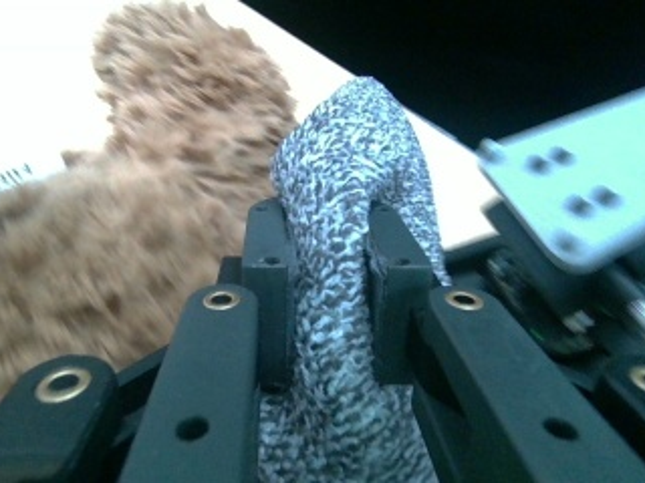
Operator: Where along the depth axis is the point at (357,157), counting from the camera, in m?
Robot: Close to 0.103 meters.
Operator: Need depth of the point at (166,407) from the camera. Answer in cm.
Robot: Approximately 5.3 centimeters.
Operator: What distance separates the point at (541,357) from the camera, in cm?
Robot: I'd say 6.5 centimeters.
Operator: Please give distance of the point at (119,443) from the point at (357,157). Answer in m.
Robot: Straight line: 0.075 meters.
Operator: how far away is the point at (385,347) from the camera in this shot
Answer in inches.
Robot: It's roughly 3.4 inches from the lens.
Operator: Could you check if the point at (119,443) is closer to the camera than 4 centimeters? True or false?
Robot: false
